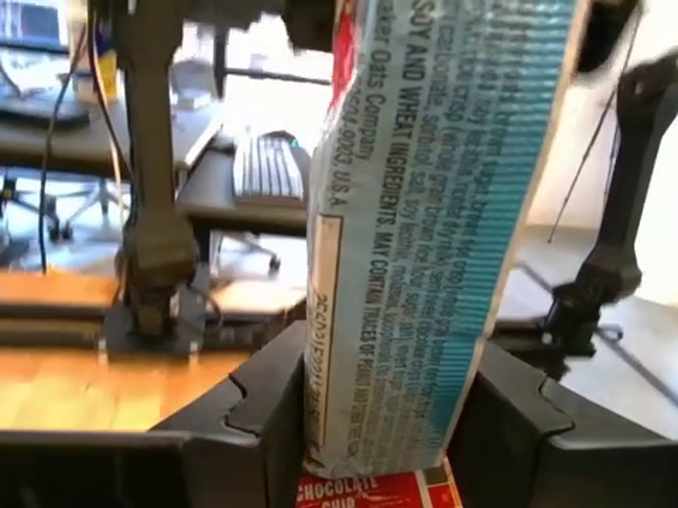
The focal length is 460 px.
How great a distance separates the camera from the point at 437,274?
6.4cm

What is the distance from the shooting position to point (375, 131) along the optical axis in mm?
55

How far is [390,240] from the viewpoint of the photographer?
0.06 m

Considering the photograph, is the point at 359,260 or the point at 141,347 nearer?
the point at 359,260

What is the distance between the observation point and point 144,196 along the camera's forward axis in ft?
1.59

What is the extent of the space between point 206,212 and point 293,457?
0.79m

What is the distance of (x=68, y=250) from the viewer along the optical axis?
2263 millimetres

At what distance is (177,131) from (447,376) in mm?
1056

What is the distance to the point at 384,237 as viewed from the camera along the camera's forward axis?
0.06 m

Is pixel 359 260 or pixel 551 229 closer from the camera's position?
pixel 359 260

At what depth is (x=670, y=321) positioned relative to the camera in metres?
2.77

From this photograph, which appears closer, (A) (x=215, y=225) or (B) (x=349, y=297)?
(B) (x=349, y=297)

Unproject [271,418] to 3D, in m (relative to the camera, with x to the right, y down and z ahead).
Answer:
(-0.009, 0.023, 0.063)

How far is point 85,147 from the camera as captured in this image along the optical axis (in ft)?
2.52

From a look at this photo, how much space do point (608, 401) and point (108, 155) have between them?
6.933 ft

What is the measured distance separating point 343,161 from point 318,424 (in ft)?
0.15

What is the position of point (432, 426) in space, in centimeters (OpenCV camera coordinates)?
(1.6, 3.0, 7.9)
